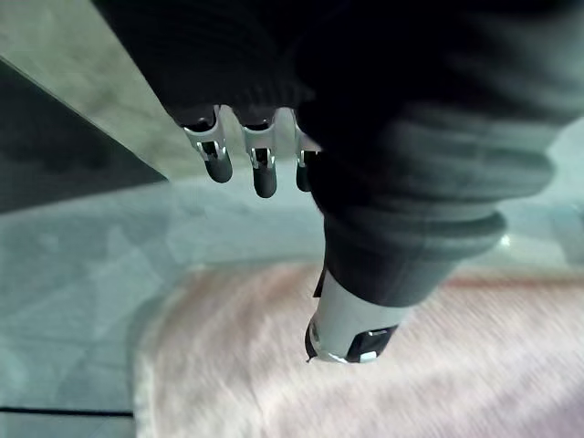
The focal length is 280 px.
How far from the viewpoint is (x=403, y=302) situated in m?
0.082

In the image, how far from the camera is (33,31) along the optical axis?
145 mm

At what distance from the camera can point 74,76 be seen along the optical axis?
6.76 inches

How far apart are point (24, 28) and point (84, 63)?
30mm

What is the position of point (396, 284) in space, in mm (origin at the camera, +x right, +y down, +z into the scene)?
(26, 15, 75)

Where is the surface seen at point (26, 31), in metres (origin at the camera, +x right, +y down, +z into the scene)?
(-0.148, -0.107, 0.145)

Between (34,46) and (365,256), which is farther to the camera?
(34,46)

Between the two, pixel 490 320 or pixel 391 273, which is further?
pixel 490 320

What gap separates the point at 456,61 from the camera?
1.58 inches

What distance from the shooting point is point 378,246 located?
0.218 ft

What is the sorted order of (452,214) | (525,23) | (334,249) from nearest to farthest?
(525,23) < (452,214) < (334,249)

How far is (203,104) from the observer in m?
0.076

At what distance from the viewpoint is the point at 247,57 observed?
6.1 cm

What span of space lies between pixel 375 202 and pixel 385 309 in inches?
1.59

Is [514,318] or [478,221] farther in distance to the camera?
[514,318]

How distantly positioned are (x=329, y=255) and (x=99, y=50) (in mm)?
182

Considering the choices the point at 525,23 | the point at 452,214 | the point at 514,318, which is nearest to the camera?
the point at 525,23

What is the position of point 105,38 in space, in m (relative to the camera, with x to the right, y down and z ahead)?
(-0.107, -0.104, 0.150)

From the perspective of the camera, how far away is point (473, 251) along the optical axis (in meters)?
0.062

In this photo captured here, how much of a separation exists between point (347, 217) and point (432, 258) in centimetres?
2.2

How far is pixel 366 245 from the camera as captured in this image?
0.068 meters

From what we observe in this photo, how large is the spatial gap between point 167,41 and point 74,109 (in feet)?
0.634
